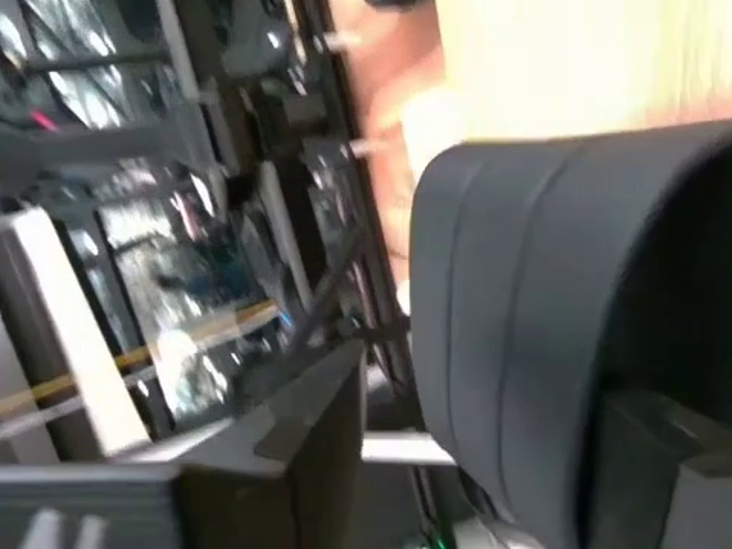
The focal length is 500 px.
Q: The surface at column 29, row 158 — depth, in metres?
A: About 0.552 metres from the camera.
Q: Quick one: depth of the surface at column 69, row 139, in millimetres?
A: I'd say 545 millimetres.
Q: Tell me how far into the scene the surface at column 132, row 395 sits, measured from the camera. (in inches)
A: Estimated at 138.9 inches.
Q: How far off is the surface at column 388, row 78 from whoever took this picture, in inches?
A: Maybe 16.7 inches.
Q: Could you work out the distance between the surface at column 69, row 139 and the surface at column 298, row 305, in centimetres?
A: I'd say 42.5 centimetres.
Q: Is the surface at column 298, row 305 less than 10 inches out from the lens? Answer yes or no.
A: no
